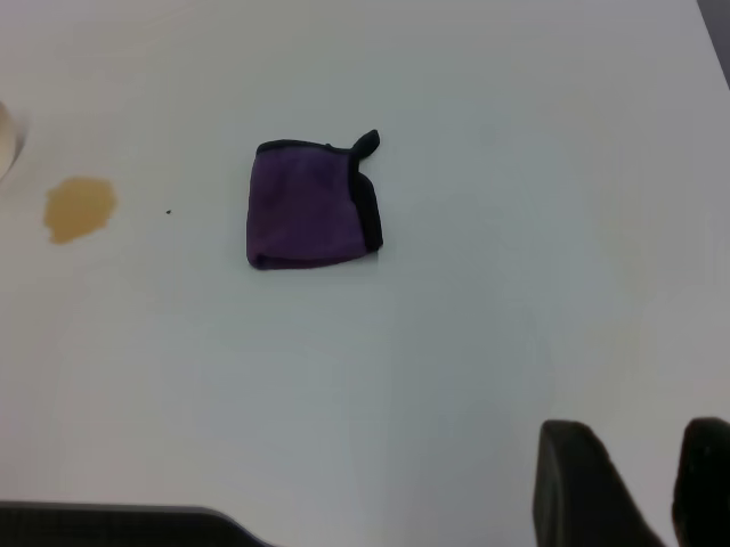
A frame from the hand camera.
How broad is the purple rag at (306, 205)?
Roughly 4.2 inches
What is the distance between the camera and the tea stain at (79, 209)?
Roughly 23.4 inches
